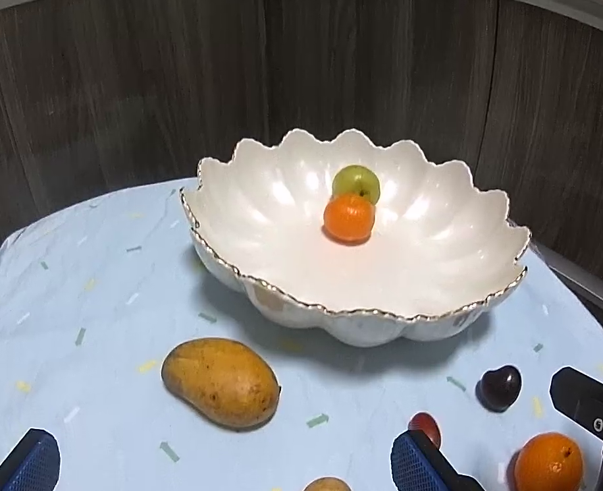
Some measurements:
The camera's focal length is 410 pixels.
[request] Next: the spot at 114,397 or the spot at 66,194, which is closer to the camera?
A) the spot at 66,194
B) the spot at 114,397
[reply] B
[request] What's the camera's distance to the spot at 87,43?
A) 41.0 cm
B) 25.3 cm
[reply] A
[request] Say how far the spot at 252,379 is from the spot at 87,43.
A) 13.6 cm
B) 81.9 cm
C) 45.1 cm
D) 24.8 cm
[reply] C
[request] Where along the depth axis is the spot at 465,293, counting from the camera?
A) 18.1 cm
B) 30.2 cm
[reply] B
